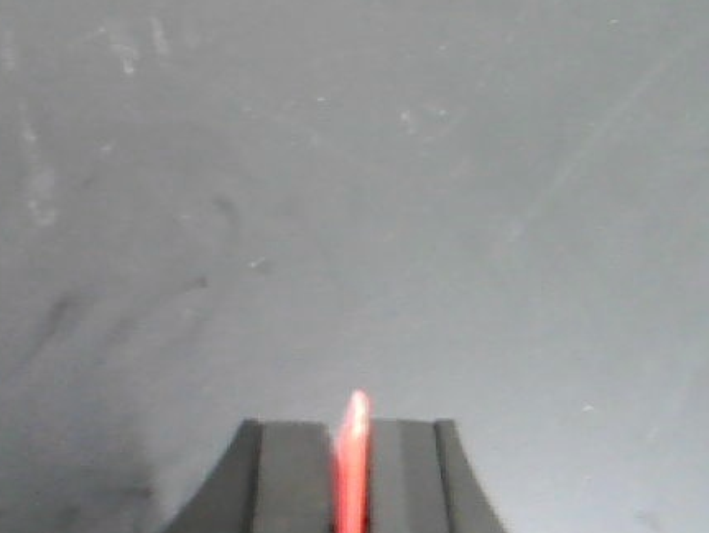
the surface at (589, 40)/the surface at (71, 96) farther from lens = surface at (589, 40)
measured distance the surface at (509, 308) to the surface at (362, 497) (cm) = 14.5
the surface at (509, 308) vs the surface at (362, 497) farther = surface at (509, 308)
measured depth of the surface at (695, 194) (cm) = 25.5
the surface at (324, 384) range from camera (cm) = 20.7
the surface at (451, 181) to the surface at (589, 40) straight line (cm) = 7.7
